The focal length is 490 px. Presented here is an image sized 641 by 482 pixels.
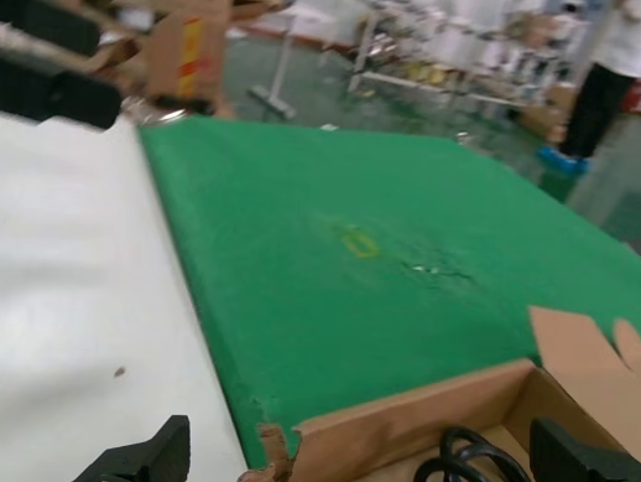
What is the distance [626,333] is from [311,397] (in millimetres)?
326

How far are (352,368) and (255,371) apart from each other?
0.069 meters

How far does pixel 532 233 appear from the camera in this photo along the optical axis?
62.4 centimetres

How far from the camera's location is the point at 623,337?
1.459 feet

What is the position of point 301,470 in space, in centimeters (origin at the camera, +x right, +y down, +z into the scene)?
(-0.9, 10.8, 23.2)

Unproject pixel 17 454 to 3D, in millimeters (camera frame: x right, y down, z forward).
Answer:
(-149, 105, 240)

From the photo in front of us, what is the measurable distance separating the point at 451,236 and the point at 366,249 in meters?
0.128

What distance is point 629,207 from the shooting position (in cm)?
342.3

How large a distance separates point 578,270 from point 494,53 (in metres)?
5.250

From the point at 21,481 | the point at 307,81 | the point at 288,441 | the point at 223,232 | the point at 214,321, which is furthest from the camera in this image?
the point at 307,81

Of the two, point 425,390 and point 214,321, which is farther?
point 214,321

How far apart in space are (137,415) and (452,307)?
0.905 ft

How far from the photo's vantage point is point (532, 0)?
5.364m

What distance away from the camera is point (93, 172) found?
475 mm

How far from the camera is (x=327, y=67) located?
4.827 metres

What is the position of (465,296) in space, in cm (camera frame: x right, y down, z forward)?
(13.7, 5.2, 45.7)

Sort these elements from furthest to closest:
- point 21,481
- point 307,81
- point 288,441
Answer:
point 307,81, point 288,441, point 21,481

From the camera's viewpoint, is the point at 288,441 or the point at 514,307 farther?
the point at 514,307

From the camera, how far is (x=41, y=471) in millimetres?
236

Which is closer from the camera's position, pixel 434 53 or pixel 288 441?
pixel 288 441

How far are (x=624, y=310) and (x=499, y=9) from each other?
569.3cm

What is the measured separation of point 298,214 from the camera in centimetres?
50.1

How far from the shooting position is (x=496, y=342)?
0.411 meters
